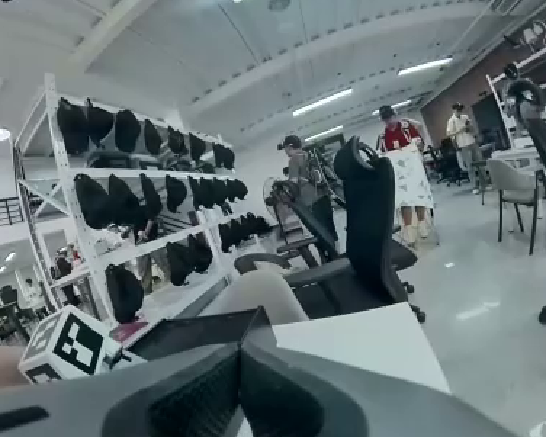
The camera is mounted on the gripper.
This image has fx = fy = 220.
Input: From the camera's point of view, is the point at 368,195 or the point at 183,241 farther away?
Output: point at 183,241
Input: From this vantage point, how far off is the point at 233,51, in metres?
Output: 2.22
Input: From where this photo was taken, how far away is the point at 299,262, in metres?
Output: 2.18
